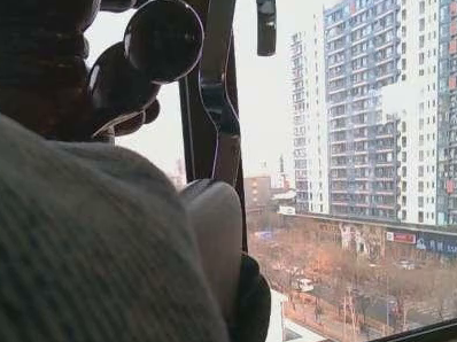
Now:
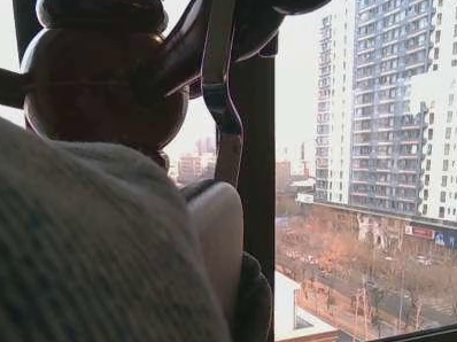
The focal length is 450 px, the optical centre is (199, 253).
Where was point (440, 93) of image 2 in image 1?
[410, 102]
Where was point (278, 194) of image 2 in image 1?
[259, 208]
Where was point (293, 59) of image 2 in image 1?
[264, 78]
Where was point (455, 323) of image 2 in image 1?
[439, 323]
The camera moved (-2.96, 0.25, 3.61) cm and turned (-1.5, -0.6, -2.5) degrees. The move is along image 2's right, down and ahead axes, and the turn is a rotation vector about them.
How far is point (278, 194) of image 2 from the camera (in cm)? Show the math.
Same point in image 1: (259, 208)
Lens distortion: small
Without the rotation = (259, 208) rotated by (1.5, 0.6, 2.5) degrees = (266, 199)
Disparity in x = 266 - 278 = -12 px
Pixels from centre = 266 - 199 = 67 px
Depth = (focal length * move right - pixels from centre * move ahead) / disparity = (450 * (-2.96) - 67 * 3.61) / (-12) = (-1332 - 241.87) / (-12) = -1573.87 / (-12) = 131.2 cm
